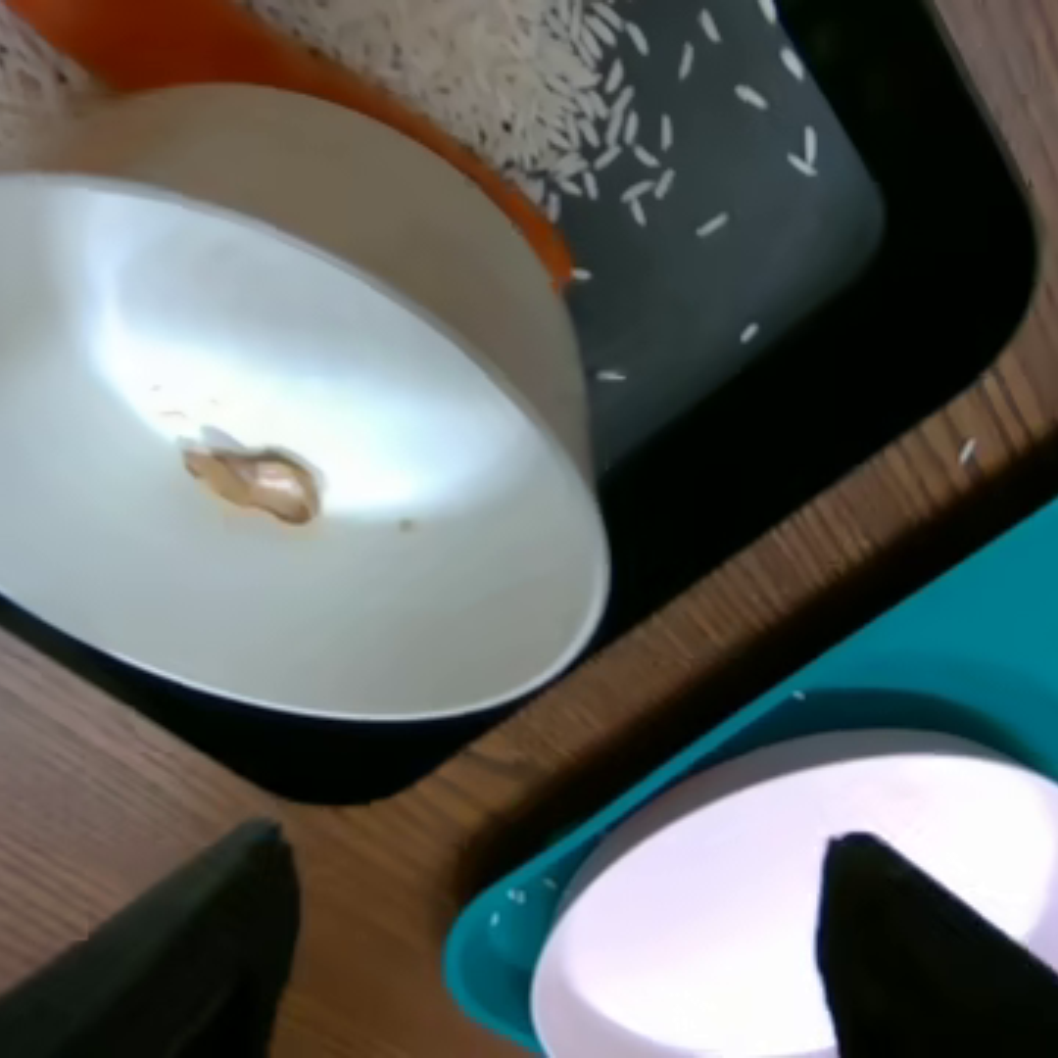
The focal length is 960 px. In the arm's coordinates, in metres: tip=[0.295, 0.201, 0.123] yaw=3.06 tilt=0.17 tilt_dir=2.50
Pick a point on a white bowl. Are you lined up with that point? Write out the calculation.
White bowl: pixel (248, 283)
Spot straight below the gripper: (474, 405)
Gap right in the picture ≈ -0.041 m
Gap up in the picture ≈ 0.026 m
Picture right, in the arm's axes = (cos(yaw), sin(yaw)) = (cos(3.06), sin(3.06)) = (-0.997, 0.082)
Picture up, in the arm's axes = (-sin(yaw), cos(yaw)) = (-0.082, -0.997)
Move = gap right × picture right + gap up × picture up = -0.041 × (-0.997, 0.082) + 0.026 × (-0.082, -0.997) = (0.039, -0.029) m
Goal = tip + move = (0.295, 0.201) + (0.039, -0.029) = (0.334, 0.172) m
Distance to move = √(0.039² + (-0.029)²) = 0.049 m
Lined up (within 0.02 m)? 0.049 ≥ 0.02, so no
